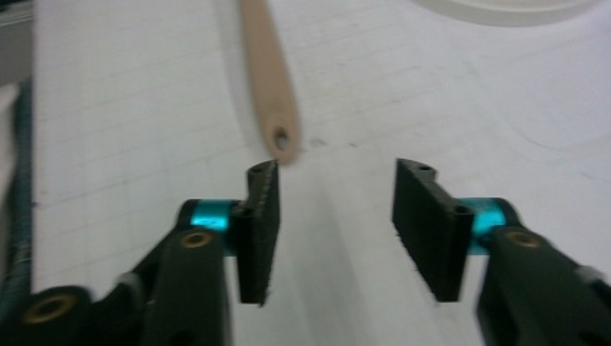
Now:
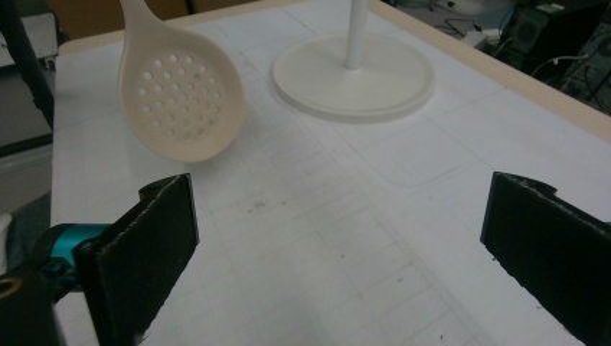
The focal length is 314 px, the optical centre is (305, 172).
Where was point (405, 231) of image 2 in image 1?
[535, 224]
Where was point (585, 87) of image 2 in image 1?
out of view
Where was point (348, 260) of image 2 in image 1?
hidden
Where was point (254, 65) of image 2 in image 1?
out of view
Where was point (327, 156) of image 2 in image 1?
[428, 75]
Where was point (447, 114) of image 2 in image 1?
out of view
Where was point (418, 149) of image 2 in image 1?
[579, 84]
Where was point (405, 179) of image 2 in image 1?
[548, 135]
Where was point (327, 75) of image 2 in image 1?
out of view
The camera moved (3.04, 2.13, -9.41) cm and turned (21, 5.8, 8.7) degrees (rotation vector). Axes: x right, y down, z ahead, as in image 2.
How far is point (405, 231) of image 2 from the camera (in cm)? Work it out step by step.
Match in image 1: (535, 224)
Lens distortion: small
Without the rotation = (535, 224) rotated by (-21, -5.8, -8.7) degrees = (526, 310)
Parallax in x = 526 - 405 = 121 px
Pixels from centre = 526 - 305 = 221 px
Depth = (focal length * move right - pixels from centre * move ahead) / parallax = (314 * 3.04 - 221 * (-9.41)) / 121 = (954.56 - (-2079.61)) / 121 = 3034.17 / 121 = 25.1 cm
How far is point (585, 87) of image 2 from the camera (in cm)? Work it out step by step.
Match in image 1: out of view, so can't triangulate
Depth by eye ~ 135.6 cm
